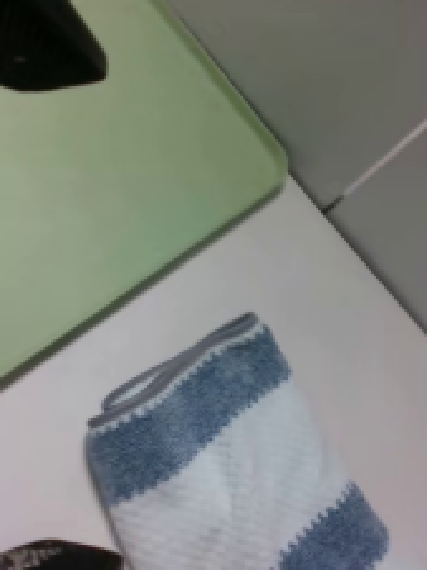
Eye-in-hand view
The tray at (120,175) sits 47.9 centimetres from the camera.
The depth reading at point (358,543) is 37.9 centimetres.
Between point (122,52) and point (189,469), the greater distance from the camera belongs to point (122,52).
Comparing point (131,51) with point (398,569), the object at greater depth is point (131,51).
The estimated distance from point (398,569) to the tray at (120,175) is 35.9 centimetres.
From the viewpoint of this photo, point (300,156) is 55.6 centimetres away.
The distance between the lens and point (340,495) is 39.5 centimetres.
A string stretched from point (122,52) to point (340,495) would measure 42.5 centimetres.
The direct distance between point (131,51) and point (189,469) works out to 38.4 centimetres.
